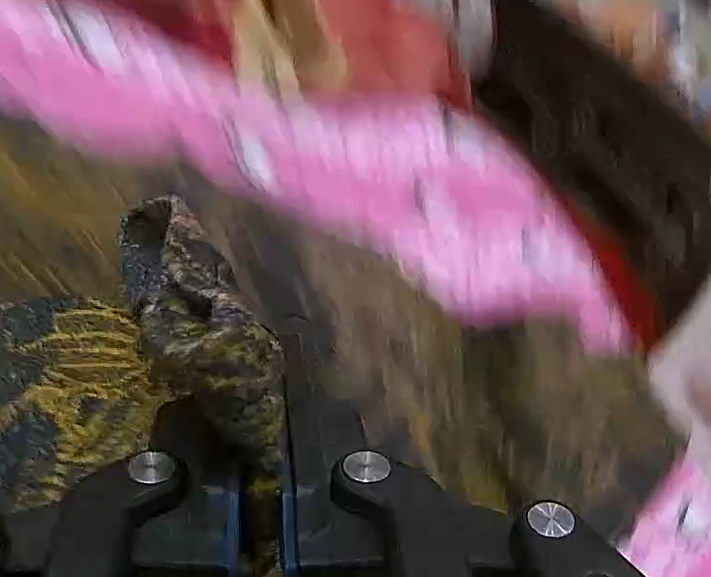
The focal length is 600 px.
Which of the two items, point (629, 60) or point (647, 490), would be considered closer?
point (647, 490)

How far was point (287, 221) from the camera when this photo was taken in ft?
1.063

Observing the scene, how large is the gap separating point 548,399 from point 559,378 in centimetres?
1.4

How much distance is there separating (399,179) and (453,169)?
0.213ft

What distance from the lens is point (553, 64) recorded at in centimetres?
119.9

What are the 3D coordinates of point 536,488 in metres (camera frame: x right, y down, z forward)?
(0.104, 0.113, 0.311)

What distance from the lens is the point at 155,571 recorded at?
0.217 ft

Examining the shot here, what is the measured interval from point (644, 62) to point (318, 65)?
94.8 centimetres

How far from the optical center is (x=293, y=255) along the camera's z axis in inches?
12.02

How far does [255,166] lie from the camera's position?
1.206 ft

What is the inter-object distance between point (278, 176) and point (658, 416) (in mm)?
390

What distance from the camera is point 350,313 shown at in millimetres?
304

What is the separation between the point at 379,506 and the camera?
78 mm

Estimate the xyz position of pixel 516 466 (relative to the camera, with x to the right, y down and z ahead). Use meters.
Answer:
(0.092, 0.100, 0.317)

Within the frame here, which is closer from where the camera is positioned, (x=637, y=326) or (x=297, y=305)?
(x=297, y=305)

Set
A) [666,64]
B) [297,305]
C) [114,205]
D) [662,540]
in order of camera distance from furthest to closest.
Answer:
[666,64] > [662,540] > [297,305] > [114,205]

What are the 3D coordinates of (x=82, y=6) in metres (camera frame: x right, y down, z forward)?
(-0.187, -0.197, 0.351)

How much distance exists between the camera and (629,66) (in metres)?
1.080

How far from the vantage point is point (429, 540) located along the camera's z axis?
0.072 m

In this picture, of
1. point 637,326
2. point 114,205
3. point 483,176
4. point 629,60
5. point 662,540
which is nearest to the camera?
point 114,205

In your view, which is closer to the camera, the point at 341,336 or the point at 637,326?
the point at 341,336
